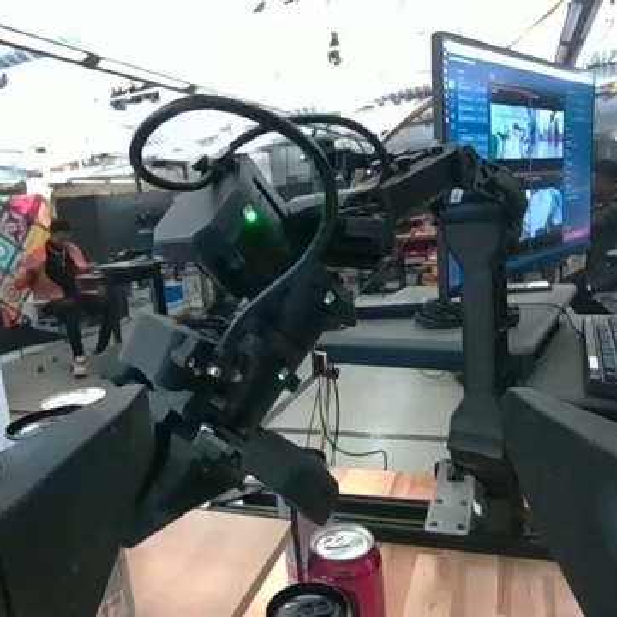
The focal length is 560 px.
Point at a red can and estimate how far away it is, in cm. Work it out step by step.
Position in the image: (347, 559)
Endpoints: (309, 569), (381, 569)
Apparent span = 381 − 309 = 72 px
Physical span ≈ 6.0 cm
Distance from the camera = focal length × physical span ÷ apparent span = 560 × 6.0 ÷ 72 = 46.7 cm
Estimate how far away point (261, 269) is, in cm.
33.7
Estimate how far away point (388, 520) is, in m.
0.701
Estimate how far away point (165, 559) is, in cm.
44.5
